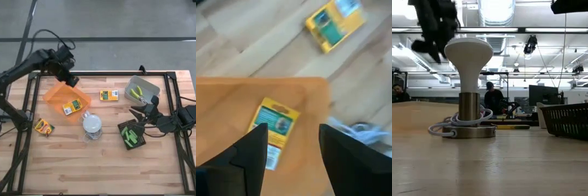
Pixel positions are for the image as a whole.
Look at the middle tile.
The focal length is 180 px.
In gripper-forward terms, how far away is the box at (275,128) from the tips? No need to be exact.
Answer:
About 18 centimetres, forward only.
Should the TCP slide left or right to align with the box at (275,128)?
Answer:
Left, I think.
